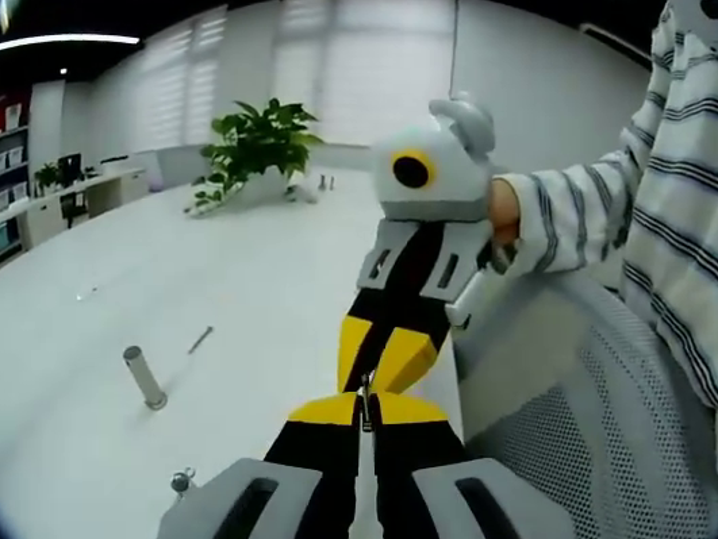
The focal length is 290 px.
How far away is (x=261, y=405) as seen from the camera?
0.234 m

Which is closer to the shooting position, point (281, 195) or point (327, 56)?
point (281, 195)

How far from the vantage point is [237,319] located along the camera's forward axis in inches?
13.64

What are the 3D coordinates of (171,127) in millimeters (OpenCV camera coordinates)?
(-2284, -1719, 2603)

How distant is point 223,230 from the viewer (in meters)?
0.649

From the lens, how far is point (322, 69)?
2.125m

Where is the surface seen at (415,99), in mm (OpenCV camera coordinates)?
(481, -1449, 2093)

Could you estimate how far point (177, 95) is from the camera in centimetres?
243.1

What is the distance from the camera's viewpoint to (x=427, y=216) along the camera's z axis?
0.188 metres

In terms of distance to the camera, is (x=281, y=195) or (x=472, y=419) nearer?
(x=472, y=419)

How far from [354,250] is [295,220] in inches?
9.83

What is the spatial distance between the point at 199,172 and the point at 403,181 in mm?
1605

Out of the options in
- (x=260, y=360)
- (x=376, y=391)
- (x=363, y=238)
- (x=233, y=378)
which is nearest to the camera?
(x=376, y=391)

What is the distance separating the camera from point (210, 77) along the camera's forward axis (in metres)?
2.300

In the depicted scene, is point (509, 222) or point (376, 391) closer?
point (376, 391)

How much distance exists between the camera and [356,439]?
77 millimetres

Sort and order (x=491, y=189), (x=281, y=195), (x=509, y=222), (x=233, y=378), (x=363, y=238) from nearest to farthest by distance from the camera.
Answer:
(x=491, y=189) < (x=509, y=222) < (x=233, y=378) < (x=363, y=238) < (x=281, y=195)

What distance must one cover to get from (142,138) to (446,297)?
431.5 centimetres

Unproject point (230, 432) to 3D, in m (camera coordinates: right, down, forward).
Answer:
(-0.111, 0.142, 0.200)

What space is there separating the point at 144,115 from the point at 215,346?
416.1 centimetres

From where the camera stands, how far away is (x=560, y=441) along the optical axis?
0.161m

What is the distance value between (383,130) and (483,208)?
240.2 cm

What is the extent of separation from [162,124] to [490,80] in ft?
11.966
